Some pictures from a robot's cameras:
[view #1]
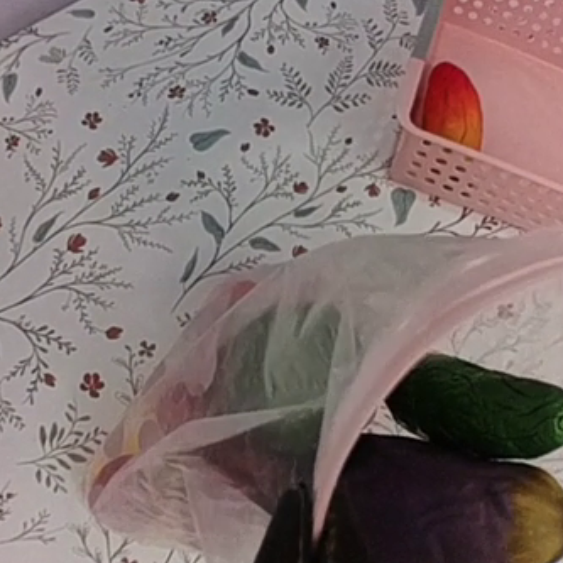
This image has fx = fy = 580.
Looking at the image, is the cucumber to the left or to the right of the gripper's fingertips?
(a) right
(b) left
a
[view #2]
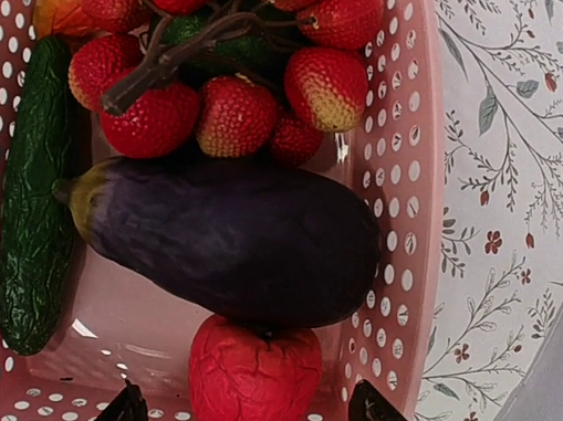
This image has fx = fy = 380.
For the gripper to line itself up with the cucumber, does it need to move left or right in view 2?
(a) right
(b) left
b
